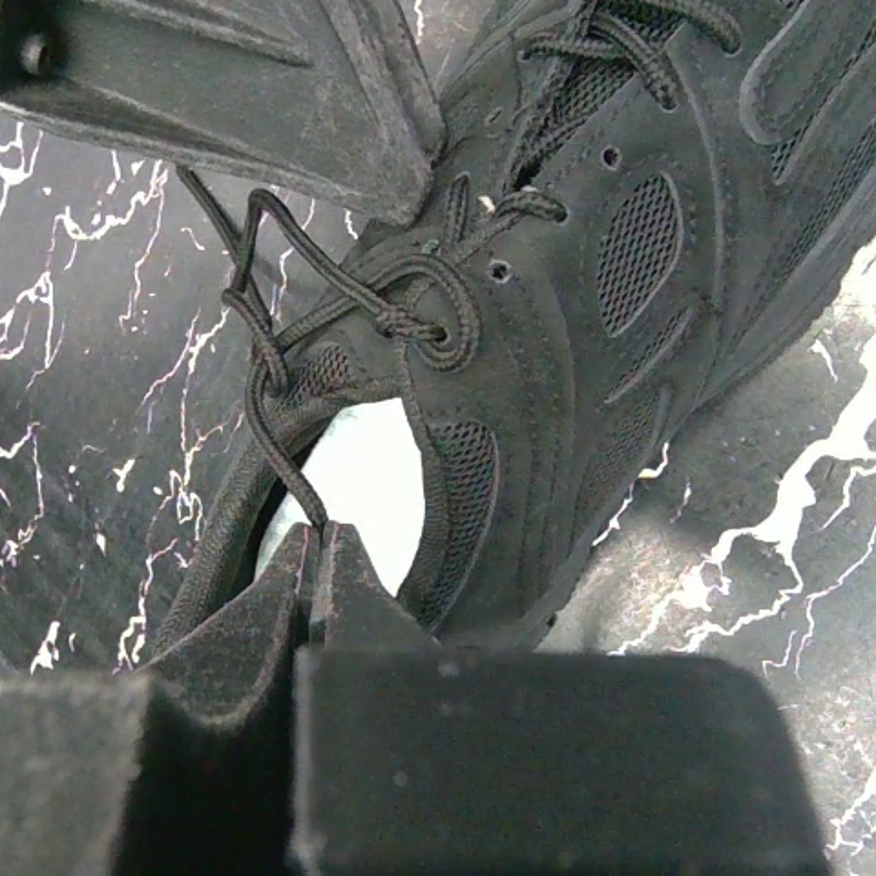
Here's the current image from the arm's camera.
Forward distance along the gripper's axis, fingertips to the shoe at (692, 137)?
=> 2.2in
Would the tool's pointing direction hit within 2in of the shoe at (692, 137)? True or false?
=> false
